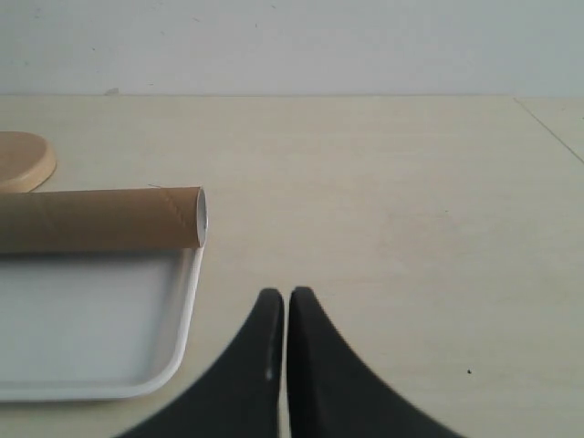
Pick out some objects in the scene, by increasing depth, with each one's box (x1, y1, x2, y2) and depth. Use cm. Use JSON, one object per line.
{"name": "white tray", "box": [0, 249, 203, 402], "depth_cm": 32.7}
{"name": "brown cardboard tube", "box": [0, 187, 207, 254], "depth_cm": 34.5}
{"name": "round wooden object", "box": [0, 131, 56, 193], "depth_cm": 46.6}

